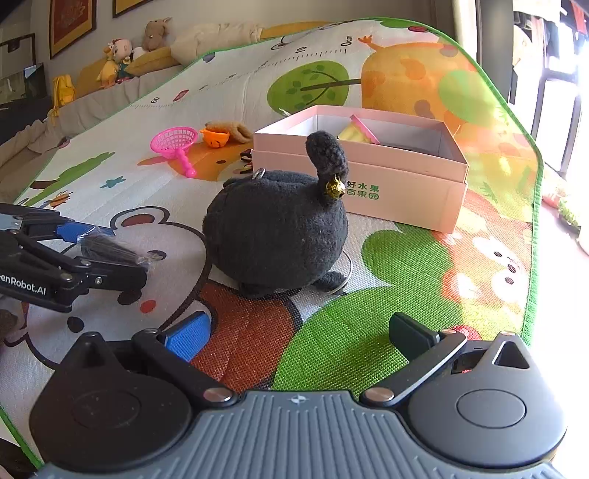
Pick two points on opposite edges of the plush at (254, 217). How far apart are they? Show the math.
Real size: about 8.3 cm
Edge pixels: (203, 222), (344, 209)
Size in pixels = sqrt((344 - 203)^2 + (222 - 209)^2) = 142 px
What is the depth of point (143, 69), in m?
1.022
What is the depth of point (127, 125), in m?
0.615
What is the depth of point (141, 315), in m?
0.159
